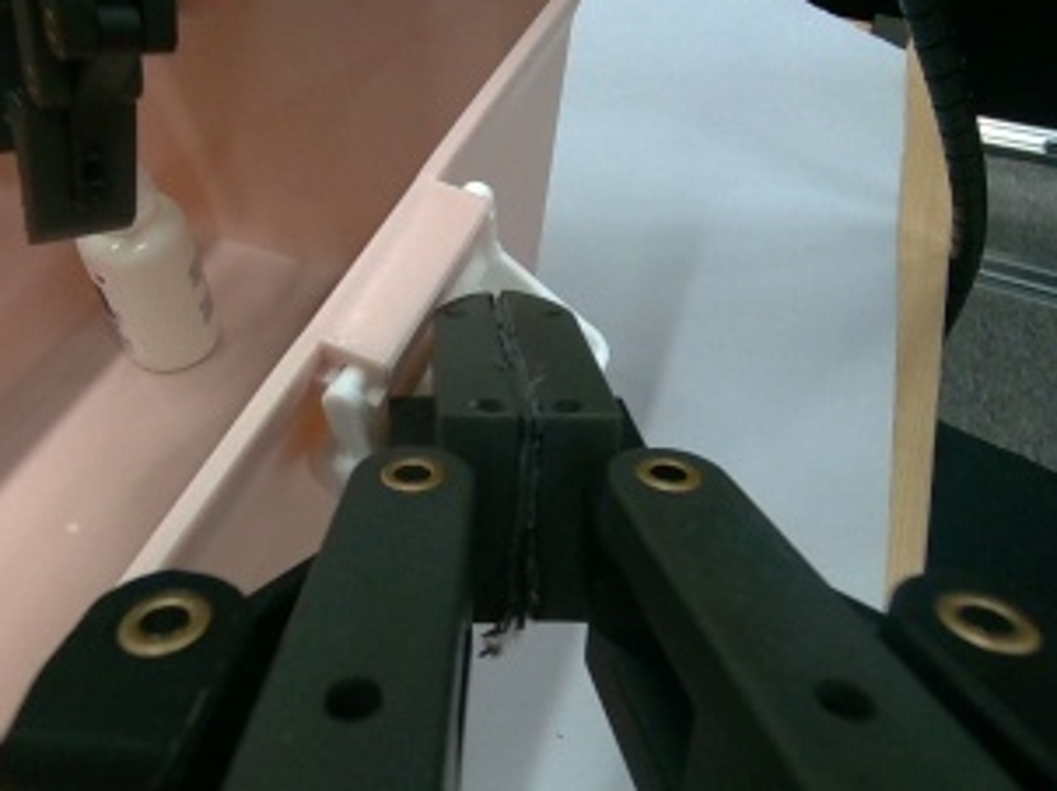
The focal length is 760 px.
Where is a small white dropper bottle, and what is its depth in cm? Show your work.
Position in the image: (141, 257)
Edges: (104, 296), (196, 253)
Apparent size = √((196 − 104)² + (296 − 253)²) = 102 px
Real size ≈ 2.9 cm
Distance = focal length × real size / apparent size = 760 × 2.9 / 102 = 21.6 cm
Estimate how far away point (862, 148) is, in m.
0.324
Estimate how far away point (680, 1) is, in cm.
40.6
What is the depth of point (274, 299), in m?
0.267
